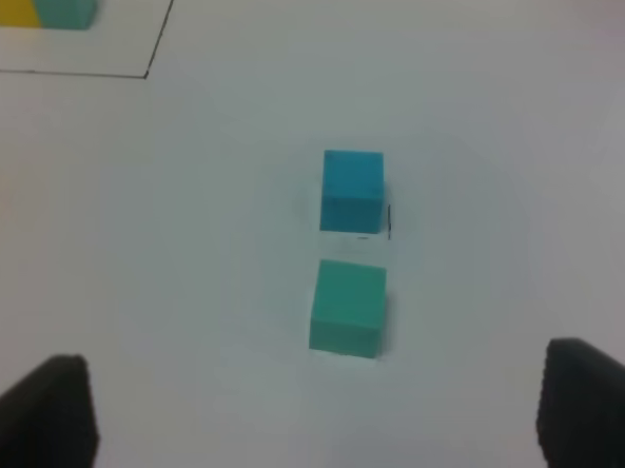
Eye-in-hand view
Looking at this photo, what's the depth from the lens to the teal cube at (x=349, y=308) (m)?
0.365
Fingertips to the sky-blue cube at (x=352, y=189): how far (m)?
0.304
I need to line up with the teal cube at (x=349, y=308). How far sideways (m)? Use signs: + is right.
0.038
